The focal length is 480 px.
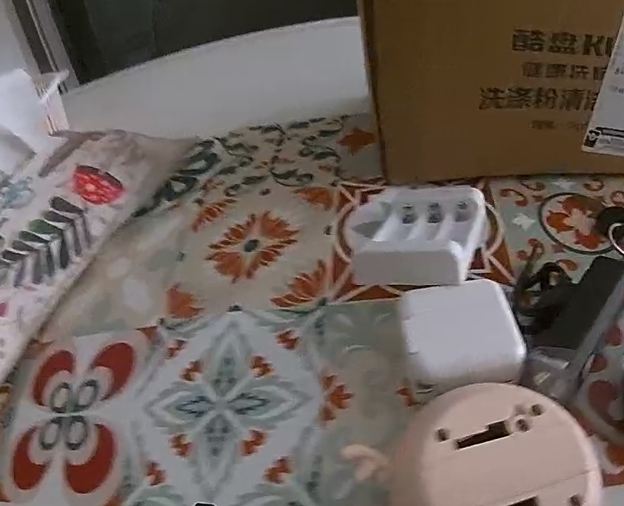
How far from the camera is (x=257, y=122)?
39.2 centimetres

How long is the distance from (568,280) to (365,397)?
10.2 cm

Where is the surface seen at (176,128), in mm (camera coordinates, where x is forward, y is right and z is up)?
(426, -127, 119)

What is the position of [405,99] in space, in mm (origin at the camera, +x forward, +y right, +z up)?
(238, 44, 81)

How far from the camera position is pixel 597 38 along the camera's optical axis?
0.201 metres

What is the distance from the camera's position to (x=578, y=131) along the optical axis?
0.241 meters

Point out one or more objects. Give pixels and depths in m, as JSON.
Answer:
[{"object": "tissue pouch", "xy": [28, 235], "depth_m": 0.260}]

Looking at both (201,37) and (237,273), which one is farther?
(201,37)

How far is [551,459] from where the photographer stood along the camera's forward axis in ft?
0.407

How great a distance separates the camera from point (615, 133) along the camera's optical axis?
9.39 inches

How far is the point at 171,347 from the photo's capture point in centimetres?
23.5

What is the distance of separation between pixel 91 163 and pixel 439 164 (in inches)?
8.67

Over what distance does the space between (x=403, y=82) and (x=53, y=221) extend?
216mm

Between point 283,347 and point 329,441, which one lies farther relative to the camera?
point 283,347

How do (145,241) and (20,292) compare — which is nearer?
(20,292)

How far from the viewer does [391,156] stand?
0.866ft

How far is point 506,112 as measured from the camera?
23.8 centimetres

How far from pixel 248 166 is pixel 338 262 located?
0.129m
